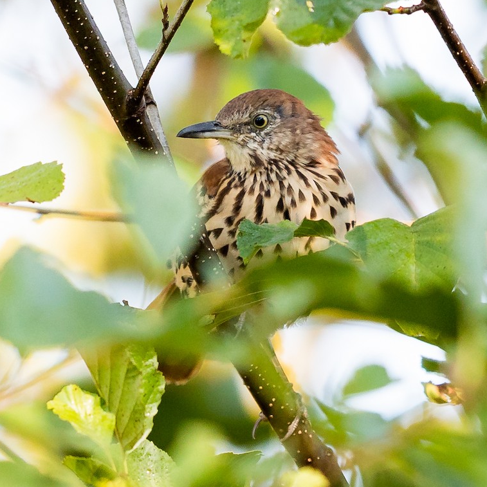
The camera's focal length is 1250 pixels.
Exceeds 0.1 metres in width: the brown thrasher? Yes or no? No
